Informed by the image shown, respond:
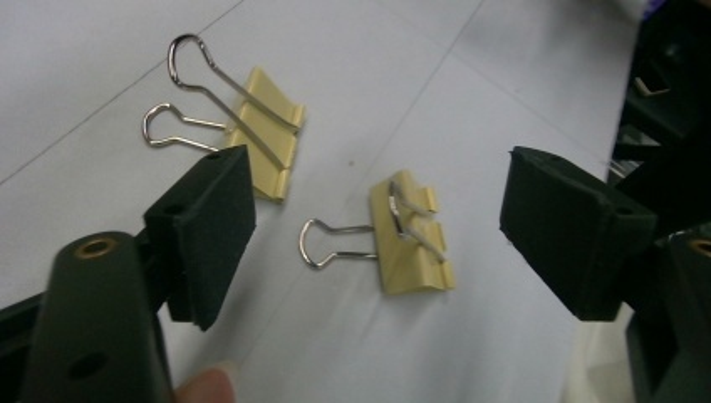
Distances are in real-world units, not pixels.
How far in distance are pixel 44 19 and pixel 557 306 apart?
23.2 cm

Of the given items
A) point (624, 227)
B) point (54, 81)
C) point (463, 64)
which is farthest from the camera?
point (463, 64)

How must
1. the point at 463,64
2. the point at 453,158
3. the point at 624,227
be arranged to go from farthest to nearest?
the point at 463,64 > the point at 453,158 > the point at 624,227

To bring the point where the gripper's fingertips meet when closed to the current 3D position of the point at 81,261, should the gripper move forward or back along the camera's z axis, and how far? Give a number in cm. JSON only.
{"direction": "back", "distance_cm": 4.1}

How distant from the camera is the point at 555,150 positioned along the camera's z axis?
0.630 ft

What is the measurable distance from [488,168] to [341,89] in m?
0.079

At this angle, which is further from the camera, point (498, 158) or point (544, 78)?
point (544, 78)

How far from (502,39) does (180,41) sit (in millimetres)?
175

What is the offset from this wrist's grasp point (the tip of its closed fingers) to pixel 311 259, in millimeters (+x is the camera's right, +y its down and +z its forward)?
(-21, 25, 23)

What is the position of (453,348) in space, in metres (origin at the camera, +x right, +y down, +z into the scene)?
(0.036, 0.054, 0.134)

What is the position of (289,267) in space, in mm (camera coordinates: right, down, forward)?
(-23, 23, 128)

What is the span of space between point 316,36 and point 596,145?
0.540 feet

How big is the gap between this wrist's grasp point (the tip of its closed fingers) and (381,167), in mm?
49

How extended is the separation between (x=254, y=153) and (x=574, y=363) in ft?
0.493

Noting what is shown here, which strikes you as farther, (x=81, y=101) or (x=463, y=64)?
(x=463, y=64)

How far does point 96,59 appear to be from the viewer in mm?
135

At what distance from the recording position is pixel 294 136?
14.3 cm

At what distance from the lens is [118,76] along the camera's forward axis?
0.444ft

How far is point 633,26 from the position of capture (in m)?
0.268

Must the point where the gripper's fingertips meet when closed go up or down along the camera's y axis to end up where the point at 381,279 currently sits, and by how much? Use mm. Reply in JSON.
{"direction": "down", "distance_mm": 34}

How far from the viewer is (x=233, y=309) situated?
117 mm

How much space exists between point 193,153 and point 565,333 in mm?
165

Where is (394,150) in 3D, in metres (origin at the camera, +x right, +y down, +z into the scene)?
(0.017, -0.023, 0.161)

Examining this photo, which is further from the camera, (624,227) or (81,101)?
(81,101)

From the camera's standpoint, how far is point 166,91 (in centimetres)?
13.9

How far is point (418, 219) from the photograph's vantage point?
13.3 centimetres

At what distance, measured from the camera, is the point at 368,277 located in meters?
0.135
